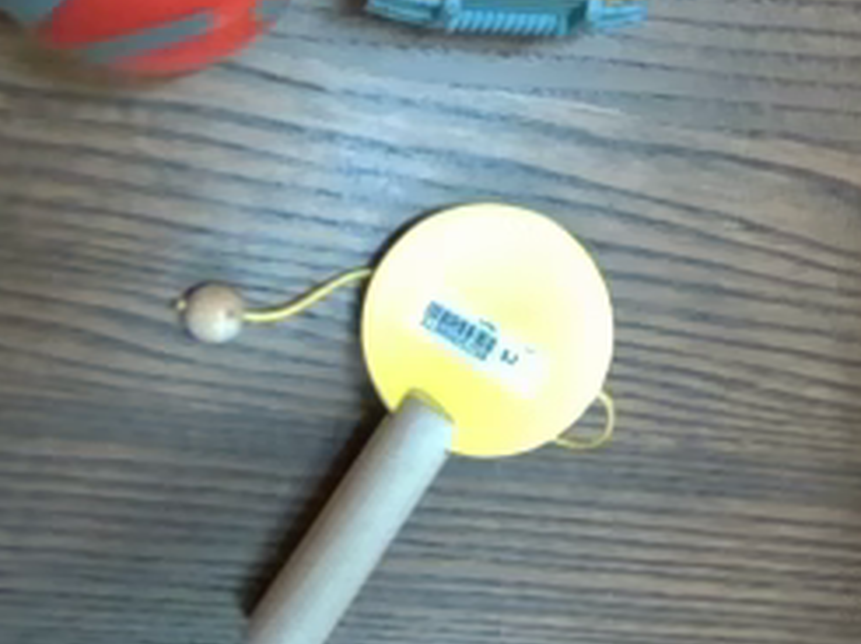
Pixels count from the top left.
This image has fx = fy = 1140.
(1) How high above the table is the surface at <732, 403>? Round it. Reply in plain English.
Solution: Its height is 0in.
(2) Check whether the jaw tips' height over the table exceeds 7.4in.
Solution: no
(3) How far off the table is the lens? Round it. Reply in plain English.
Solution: It's 9in up.
